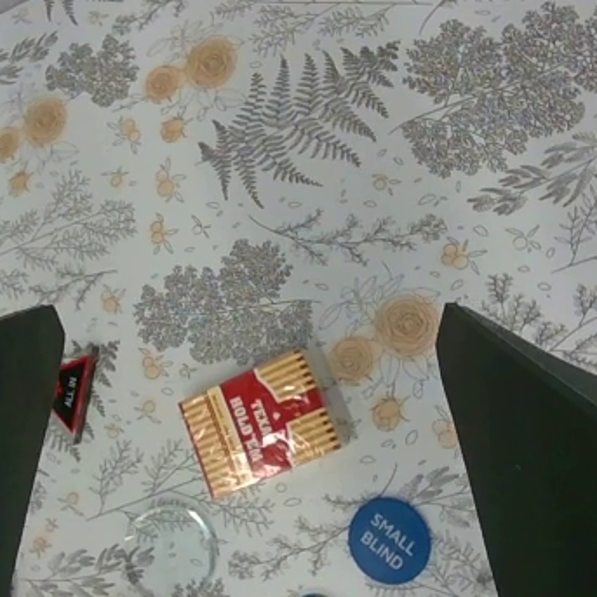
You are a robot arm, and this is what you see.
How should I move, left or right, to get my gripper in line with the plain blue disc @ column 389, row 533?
Confirmed: right.
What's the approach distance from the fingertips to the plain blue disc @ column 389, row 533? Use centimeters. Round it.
Still 4 cm.
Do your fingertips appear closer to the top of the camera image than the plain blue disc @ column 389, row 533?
Yes.
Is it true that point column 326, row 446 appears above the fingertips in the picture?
No.
